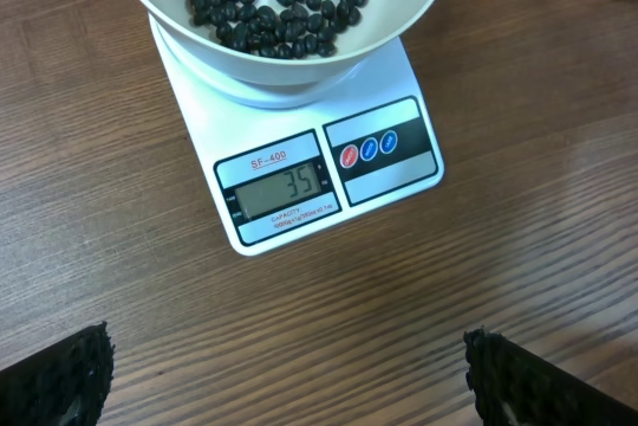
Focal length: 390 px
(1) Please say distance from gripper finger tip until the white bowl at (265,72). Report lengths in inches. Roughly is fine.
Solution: 5in.
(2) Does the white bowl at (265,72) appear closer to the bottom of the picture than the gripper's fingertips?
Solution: Nope.
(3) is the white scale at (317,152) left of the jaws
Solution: Nope.
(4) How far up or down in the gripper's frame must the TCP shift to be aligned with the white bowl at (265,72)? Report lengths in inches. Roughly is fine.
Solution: Up: 2in.
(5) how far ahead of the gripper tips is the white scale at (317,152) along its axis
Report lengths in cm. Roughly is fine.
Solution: 16cm.
